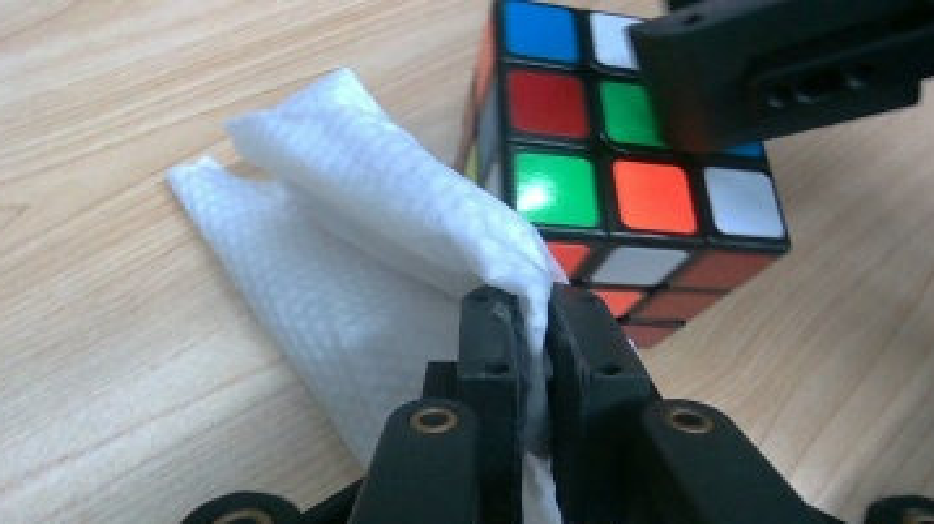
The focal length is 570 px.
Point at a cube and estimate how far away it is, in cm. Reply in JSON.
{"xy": [627, 183], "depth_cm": 10.2}
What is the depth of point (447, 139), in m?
0.166
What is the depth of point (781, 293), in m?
0.170
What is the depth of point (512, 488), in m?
0.073
